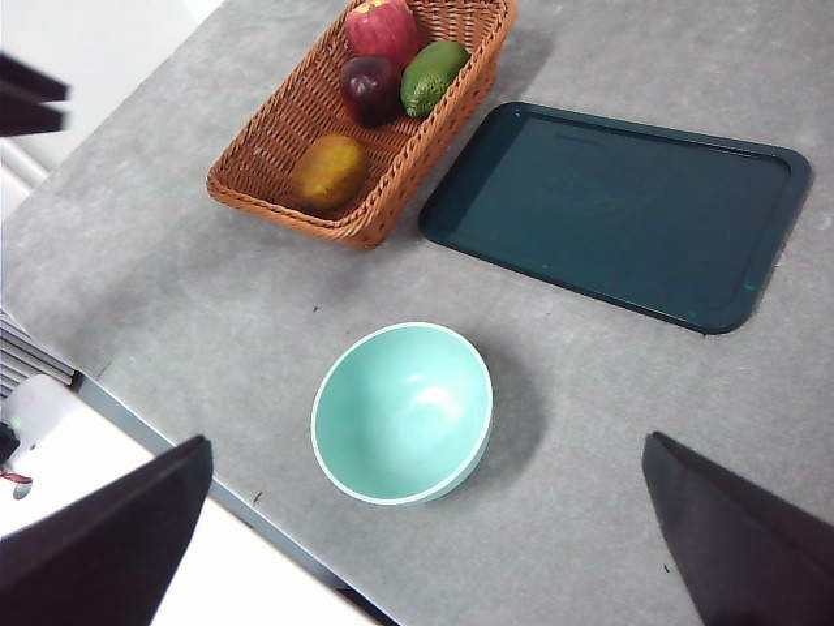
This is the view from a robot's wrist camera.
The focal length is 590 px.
The flat dark teal tray at x=613, y=210 won't move. To reach it, does the woven brown wicker basket at x=430, y=110 go up or down in the image?
Answer:
down
If the woven brown wicker basket at x=430, y=110 stays put, which way does the flat dark teal tray at x=613, y=210 go to reach it, right or left?
Answer:
left
